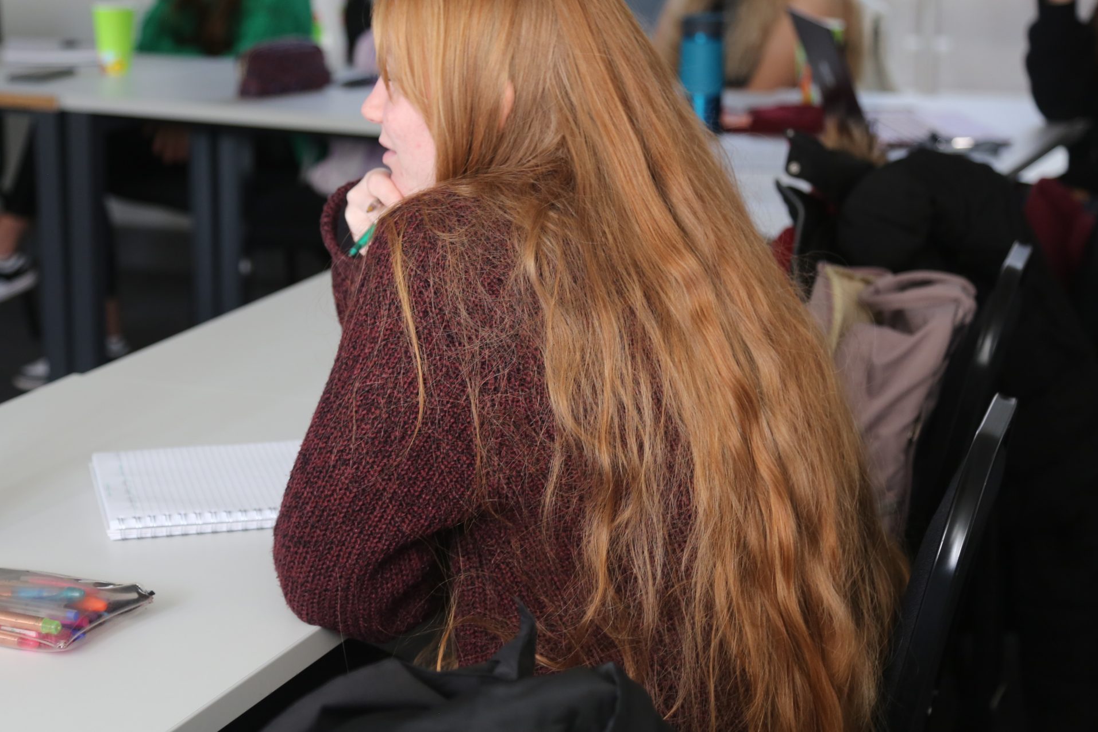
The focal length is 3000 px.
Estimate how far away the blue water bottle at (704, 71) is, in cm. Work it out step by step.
Edge pixels: (713, 11), (713, 131)
Real span parallel to the image plane ≈ 19.7 cm
Span in the image = 131 − 11 = 120 px
Distance from the camera = focal length × real span ÷ span in the image = 3000 × 19.7 ÷ 120 = 492.5 cm
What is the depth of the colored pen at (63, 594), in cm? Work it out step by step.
Edge pixels: (22, 579), (108, 603)
Real span parallel to the image plane ≈ 9.9 cm
Span in the image = √((108 − 22)² + (603 − 579)²) = 89 px
Distance from the camera = focal length × real span ÷ span in the image = 3000 × 9.9 ÷ 89 = 333.7 cm
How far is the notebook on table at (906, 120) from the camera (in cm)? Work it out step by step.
Edge pixels: (788, 12), (1002, 149)
Real span parallel to the image plane ≈ 41.8 cm
Span in the image = √((1002 − 788)² + (149 − 12)²) = 254 px
Distance from the camera = focal length × real span ÷ span in the image = 3000 × 41.8 ÷ 254 = 493.7 cm
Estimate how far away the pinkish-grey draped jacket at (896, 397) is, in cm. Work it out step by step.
Edge pixels: (967, 279), (885, 530)
Real span parallel to the image plane ≈ 32.7 cm
Span in the image = √((967 − 885)² + (530 − 279)²) = 264 px
Distance from the camera = focal length × real span ÷ span in the image = 3000 × 32.7 ÷ 264 = 371.6 cm
